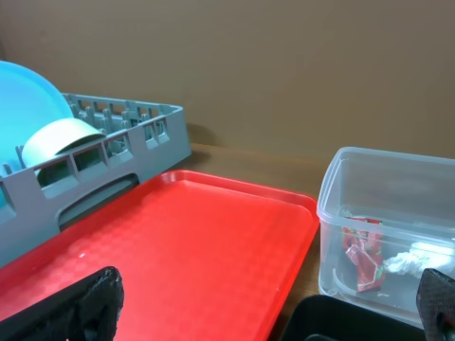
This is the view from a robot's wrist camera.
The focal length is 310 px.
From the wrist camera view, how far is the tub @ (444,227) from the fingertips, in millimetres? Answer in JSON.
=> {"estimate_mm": 405}
